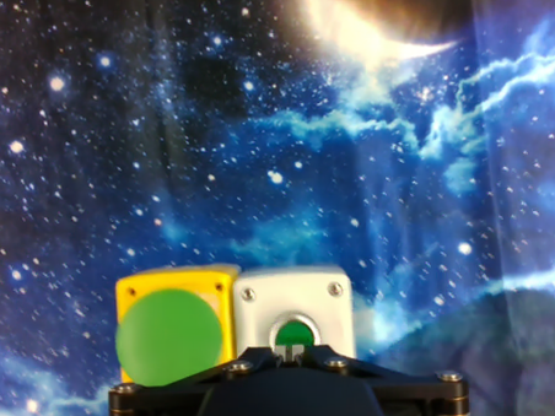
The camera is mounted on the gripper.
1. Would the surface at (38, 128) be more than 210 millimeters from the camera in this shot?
Yes.
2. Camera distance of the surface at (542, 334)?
390 millimeters.
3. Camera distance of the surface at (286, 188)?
400 millimeters.
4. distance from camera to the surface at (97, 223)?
405 millimeters.
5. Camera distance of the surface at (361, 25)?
399 millimeters.
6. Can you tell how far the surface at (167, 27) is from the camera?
405 millimeters.
